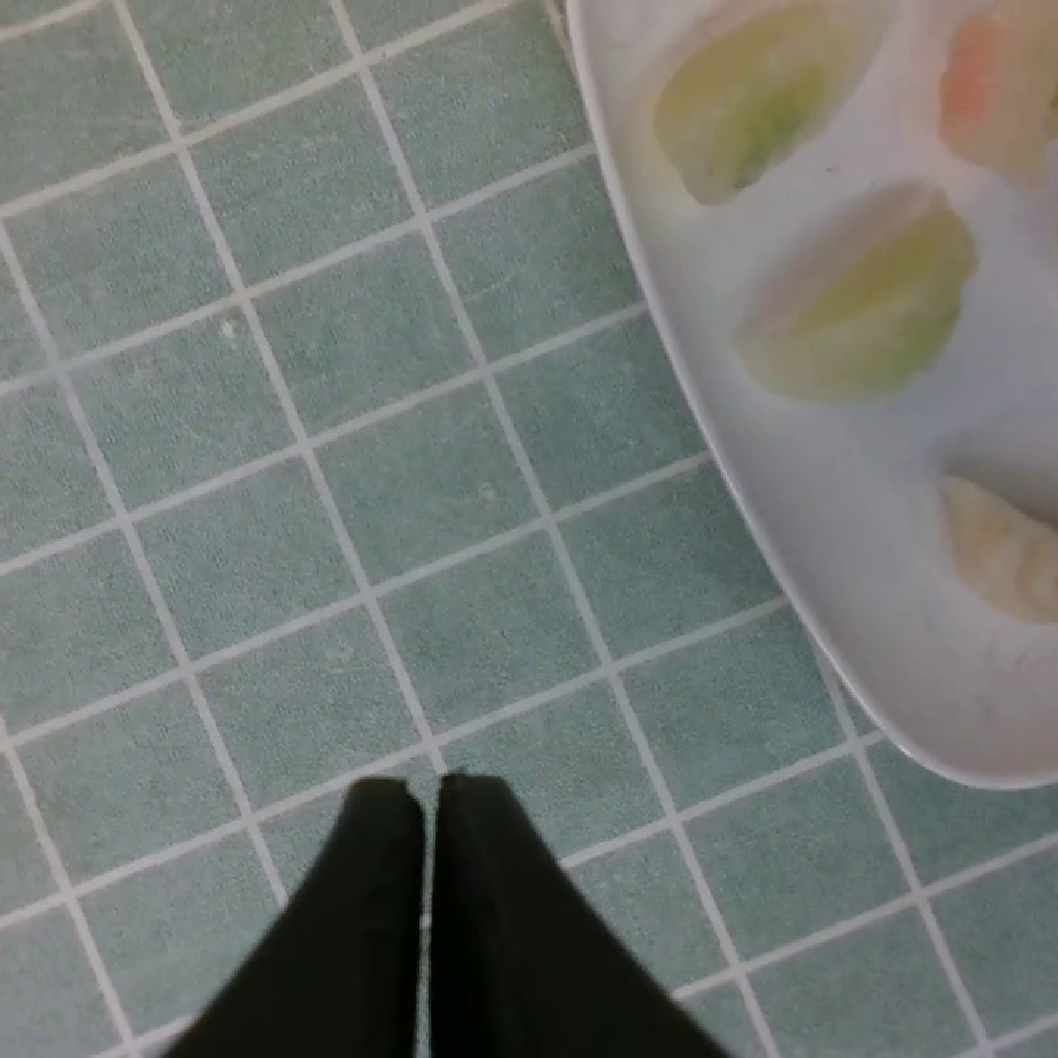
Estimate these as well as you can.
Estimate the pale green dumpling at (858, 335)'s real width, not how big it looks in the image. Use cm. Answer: ~3.0 cm
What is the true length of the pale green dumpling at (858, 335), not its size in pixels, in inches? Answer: ~2.2 in
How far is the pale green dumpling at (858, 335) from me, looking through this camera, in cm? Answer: ~29.4 cm
